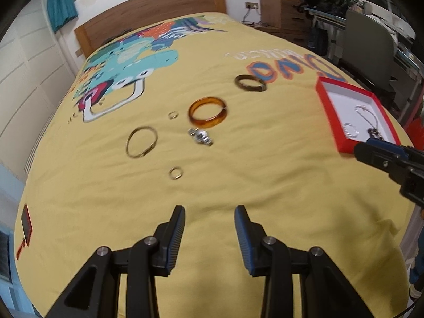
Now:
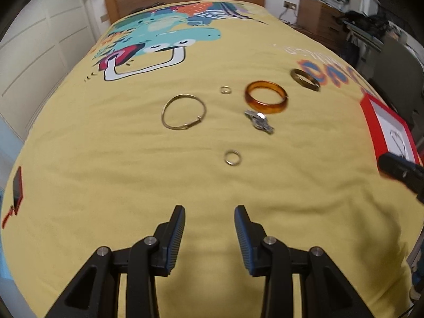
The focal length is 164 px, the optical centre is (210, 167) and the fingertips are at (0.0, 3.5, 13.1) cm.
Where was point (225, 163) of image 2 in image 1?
[170, 178]
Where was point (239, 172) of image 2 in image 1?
[180, 183]
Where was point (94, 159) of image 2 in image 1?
[82, 190]
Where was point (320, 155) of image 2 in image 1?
[256, 154]
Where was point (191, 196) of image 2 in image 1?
[148, 208]
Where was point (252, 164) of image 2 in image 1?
[191, 175]
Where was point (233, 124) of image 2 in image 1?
[178, 144]
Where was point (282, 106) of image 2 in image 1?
[222, 117]
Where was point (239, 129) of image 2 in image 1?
[182, 147]
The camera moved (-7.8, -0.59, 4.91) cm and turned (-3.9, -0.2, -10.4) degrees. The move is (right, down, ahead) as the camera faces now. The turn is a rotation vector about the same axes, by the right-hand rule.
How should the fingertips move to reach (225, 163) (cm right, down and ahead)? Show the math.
In image 1: (170, 178)
Lens distortion: small
Corrected for the turn = (170, 178) rotated by (3.9, 0.2, 10.4) degrees = (170, 160)
Disparity in x = 170 - 225 = -55 px
Pixels from centre = 170 - 210 = -40 px
Depth = (focal length * move right - pixels from centre * move ahead) / disparity = (164 * (-7.8) - (-40) * 4.91) / (-55) = (-1279.2 - (-196.4)) / (-55) = -1082.8 / (-55) = 19.7 cm
Right of the camera = (x - centre x) * depth / focal length = (225 - 210) * 19.7 / 164 = 1.8 cm
Down from the camera = (y - centre y) * depth / focal length = (163 - 167) * 19.7 / 164 = -0.5 cm
Offset = (right, down, depth) - fingertips = (1.8, -0.5, 19.7) - (0.0, 3.5, 13.1) = (1.8, -4.0, 6.6) cm
Would the fingertips close on that exact spot? no
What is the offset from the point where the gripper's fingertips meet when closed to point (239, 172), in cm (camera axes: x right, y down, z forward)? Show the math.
In image 1: (180, 183)
Lens distortion: small
Corrected for the turn = (180, 183) rotated by (3.9, 0.2, 10.4) degrees = (179, 166)
Disparity in x = 179 - 239 = -60 px
Pixels from centre = 179 - 210 = -31 px
Depth = (focal length * move right - pixels from centre * move ahead) / disparity = (164 * (-7.8) - (-31) * 4.91) / (-60) = (-1279.2 - (-152.21)) / (-60) = -1126.99 / (-60) = 18.8 cm
Right of the camera = (x - centre x) * depth / focal length = (239 - 210) * 18.8 / 164 = 3.3 cm
Down from the camera = (y - centre y) * depth / focal length = (172 - 167) * 18.8 / 164 = 0.6 cm
Offset = (right, down, depth) - fingertips = (3.3, 0.6, 18.8) - (0.0, 3.5, 13.1) = (3.3, -2.9, 5.7) cm
Would the fingertips close on that exact spot? no
